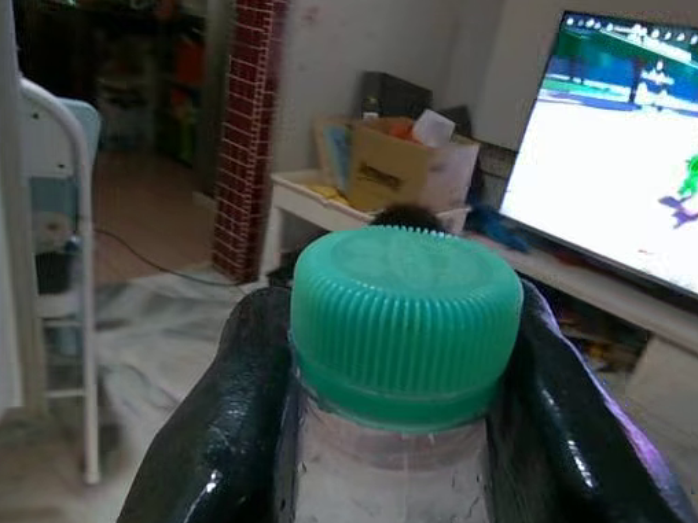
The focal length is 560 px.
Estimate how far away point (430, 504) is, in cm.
7.8
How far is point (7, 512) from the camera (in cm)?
95.5
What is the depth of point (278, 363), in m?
0.070
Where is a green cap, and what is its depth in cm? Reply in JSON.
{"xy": [404, 316], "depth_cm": 6.3}
